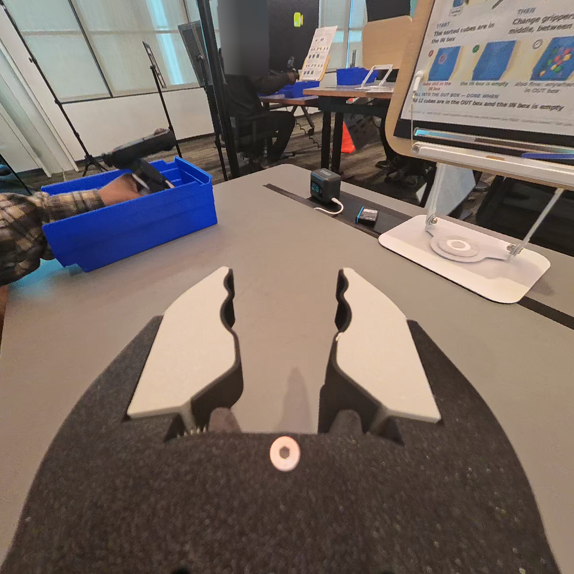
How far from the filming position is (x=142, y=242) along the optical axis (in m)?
0.462

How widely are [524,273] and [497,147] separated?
197mm

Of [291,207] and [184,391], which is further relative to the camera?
[291,207]

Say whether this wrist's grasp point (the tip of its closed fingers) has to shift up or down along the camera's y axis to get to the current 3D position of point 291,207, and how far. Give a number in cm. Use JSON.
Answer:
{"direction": "up", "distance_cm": 18.3}

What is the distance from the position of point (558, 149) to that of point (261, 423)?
42.2 centimetres

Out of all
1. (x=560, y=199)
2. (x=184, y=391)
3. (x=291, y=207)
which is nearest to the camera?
(x=184, y=391)

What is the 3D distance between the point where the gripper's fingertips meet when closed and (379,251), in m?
0.341

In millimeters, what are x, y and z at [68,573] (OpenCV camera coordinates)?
(-32, 42, 36)

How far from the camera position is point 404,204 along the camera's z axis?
0.564 meters

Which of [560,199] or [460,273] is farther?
[560,199]

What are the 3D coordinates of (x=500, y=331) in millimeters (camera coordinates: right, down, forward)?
(265, 56, 299)

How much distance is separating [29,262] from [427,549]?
572mm

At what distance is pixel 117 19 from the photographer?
3361 millimetres

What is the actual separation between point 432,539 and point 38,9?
17.875 ft

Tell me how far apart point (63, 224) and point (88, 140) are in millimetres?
4812

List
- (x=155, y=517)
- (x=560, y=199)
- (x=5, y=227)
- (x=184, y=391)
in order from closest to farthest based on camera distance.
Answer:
(x=155, y=517) < (x=184, y=391) < (x=5, y=227) < (x=560, y=199)

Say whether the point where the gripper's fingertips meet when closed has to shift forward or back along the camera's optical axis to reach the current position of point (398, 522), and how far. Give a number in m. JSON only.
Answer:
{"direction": "back", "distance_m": 0.103}

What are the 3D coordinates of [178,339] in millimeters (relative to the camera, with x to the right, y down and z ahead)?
(-36, 18, 80)

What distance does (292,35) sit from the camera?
11.710ft

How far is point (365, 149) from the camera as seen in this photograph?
11.756ft

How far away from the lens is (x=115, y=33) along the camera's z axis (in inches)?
134.17

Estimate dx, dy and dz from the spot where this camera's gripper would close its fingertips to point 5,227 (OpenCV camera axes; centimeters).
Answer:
(-41.2, -7.8, 21.0)

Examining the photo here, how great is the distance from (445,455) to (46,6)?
214.78 inches

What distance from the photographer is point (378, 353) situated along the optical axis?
77mm

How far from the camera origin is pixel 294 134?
176.43 inches

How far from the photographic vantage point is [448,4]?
0.286 meters
